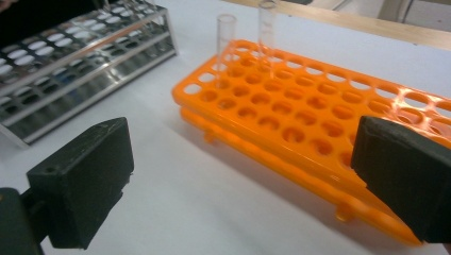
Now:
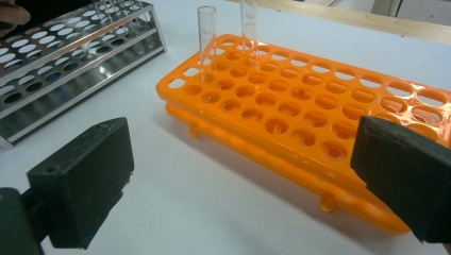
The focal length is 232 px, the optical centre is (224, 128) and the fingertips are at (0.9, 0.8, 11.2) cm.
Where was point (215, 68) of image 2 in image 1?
[231, 75]
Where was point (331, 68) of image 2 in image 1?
[346, 77]
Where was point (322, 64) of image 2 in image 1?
[337, 72]
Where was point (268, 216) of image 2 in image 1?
[282, 223]
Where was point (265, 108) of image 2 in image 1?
[281, 117]
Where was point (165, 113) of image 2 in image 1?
[179, 117]
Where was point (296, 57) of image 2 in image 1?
[311, 65]
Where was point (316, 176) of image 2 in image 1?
[330, 185]
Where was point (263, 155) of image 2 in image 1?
[277, 162]
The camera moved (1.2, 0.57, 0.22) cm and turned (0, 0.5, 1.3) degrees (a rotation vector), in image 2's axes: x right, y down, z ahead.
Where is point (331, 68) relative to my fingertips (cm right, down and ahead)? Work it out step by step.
Same point in image 1: (346, 77)
Lens distortion: small
Without the rotation = (346, 77) rotated by (0, -0.5, -1.3) degrees = (342, 75)
Disparity in x = 342 - 331 = 11 px
Pixels from centre = 342 - 224 = 118 px
Depth = (focal length * move right - pixels from centre * move ahead) / disparity = (232 * 1.2 - 118 * 0.22) / 11 = (278.4 - 25.96) / 11 = 252.44 / 11 = 22.9 cm
Right of the camera = (x - centre x) * depth / focal length = (331 - 224) * 22.9 / 232 = 10.6 cm
Down from the camera = (y - centre y) * depth / focal length = (68 - 128) * 22.9 / 232 = -5.9 cm
From the fingertips = (right, down, depth) - fingertips = (10.6, -5.9, 22.9) - (0.9, 0.8, 11.2) = (9.7, -6.7, 11.7) cm
Would the fingertips close on that exact spot? no
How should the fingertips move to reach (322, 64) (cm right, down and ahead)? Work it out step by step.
Same point in image 1: (337, 72)
Lens distortion: small
Without the rotation = (337, 72) rotated by (0, -0.5, -1.3) degrees = (333, 70)
Disparity in x = 333 - 322 = 11 px
Pixels from centre = 333 - 224 = 109 px
Depth = (focal length * move right - pixels from centre * move ahead) / disparity = (232 * 1.2 - 109 * 0.22) / 11 = (278.4 - 23.98) / 11 = 254.42 / 11 = 23.1 cm
Right of the camera = (x - centre x) * depth / focal length = (322 - 224) * 23.1 / 232 = 9.8 cm
Down from the camera = (y - centre y) * depth / focal length = (64 - 128) * 23.1 / 232 = -6.4 cm
From the fingertips = (right, down, depth) - fingertips = (9.8, -6.4, 23.1) - (0.9, 0.8, 11.2) = (8.9, -7.2, 11.9) cm
Would the fingertips close on that exact spot? no
